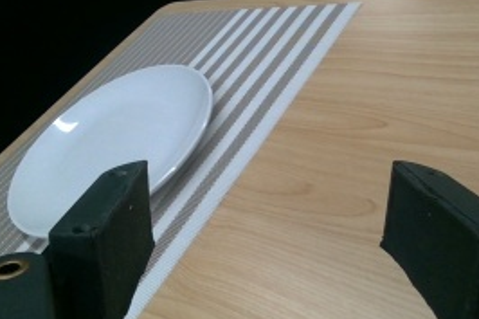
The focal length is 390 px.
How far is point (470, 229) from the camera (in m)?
0.07
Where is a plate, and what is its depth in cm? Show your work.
Location: (112, 141)
Edges: (7, 189), (211, 102)
Span in the image = sqrt((211 - 7)^2 + (189 - 102)^2) = 222 px
True span ≈ 20.0 cm
Depth = focal length * true span / span in the image = 390 * 20.0 / 222 = 35.1 cm
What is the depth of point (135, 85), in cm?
40.1
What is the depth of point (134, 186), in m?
0.09
